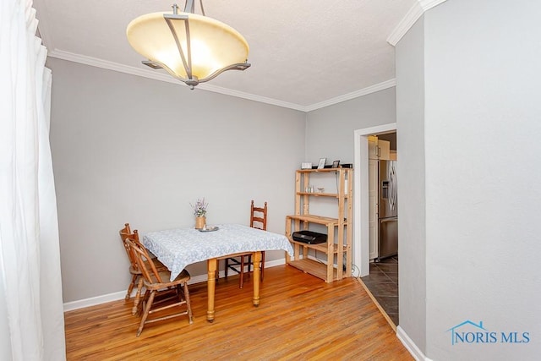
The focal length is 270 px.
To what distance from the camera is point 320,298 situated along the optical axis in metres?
3.14

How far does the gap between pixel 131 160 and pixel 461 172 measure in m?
3.18

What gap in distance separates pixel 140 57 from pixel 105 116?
30.1 inches

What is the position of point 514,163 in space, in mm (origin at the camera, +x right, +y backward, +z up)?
(1389, -1541, 96)

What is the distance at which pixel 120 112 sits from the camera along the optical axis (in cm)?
309

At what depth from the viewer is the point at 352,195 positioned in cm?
394

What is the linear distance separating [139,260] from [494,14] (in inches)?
120

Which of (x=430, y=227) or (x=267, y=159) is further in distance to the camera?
(x=267, y=159)

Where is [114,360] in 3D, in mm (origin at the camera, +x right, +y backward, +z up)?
(-1177, -2041, -1359)

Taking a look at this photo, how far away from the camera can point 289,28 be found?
2.30 meters

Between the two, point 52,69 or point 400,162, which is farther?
point 52,69

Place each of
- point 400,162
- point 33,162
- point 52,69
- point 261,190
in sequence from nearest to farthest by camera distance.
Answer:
point 33,162, point 400,162, point 52,69, point 261,190

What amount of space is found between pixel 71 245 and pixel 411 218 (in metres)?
3.27

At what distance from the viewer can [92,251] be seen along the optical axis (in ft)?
9.62

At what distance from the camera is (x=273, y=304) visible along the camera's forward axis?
298 cm

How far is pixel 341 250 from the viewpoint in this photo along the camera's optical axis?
3773 millimetres

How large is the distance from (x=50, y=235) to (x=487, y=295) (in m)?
2.62

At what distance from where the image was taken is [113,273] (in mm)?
3047

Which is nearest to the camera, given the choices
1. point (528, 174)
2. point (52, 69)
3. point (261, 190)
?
point (528, 174)

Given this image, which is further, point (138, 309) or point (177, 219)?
point (177, 219)

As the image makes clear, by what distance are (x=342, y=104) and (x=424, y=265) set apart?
2.82 m

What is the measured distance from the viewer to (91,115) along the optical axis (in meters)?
2.92

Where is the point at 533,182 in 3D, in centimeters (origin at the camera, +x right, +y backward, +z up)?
(144, -147, -1)
